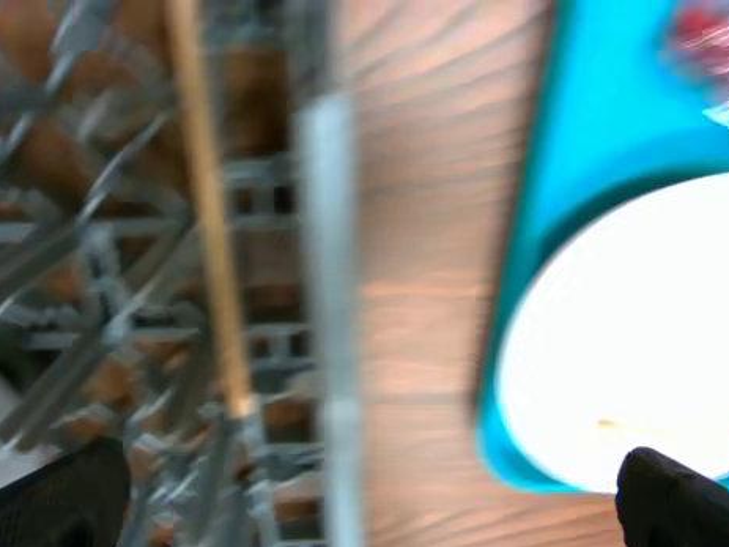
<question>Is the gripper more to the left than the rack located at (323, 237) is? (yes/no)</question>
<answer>No.</answer>
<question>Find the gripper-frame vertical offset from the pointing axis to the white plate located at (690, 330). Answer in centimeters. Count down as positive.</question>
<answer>7.1</answer>
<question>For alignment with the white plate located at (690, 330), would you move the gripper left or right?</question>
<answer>right</answer>
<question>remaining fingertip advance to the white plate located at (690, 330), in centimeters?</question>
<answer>16.5</answer>
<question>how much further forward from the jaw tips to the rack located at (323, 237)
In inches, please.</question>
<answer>2.2</answer>
